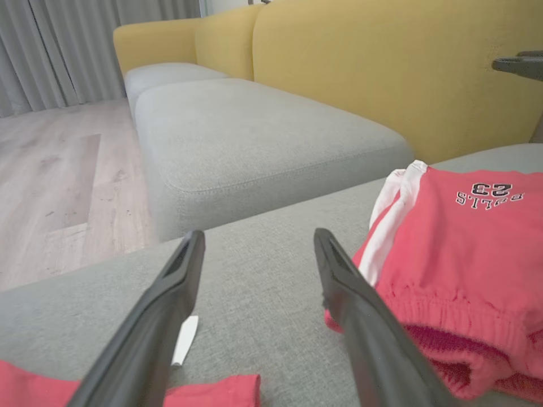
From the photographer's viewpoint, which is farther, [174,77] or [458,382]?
[174,77]

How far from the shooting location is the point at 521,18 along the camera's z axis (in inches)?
19.58

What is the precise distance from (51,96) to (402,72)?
328.5 cm

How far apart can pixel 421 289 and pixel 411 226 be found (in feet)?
0.240

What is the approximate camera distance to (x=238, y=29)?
142.9 cm

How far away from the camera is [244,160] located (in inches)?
19.79

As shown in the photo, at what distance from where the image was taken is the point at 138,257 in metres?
0.270

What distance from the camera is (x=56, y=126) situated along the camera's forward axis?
2.074 meters

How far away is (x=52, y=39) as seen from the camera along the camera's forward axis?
2.474 metres

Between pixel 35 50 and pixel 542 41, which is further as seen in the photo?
pixel 35 50

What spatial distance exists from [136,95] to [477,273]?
1584 millimetres

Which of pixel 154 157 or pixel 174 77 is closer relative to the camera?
pixel 154 157

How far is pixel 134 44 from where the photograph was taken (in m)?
2.280

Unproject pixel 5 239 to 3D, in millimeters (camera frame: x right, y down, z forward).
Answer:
(-908, 123, 869)

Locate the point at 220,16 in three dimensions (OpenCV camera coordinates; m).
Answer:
(-0.313, -1.142, 1.698)

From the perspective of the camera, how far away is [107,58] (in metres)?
2.740

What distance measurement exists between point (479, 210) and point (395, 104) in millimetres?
514
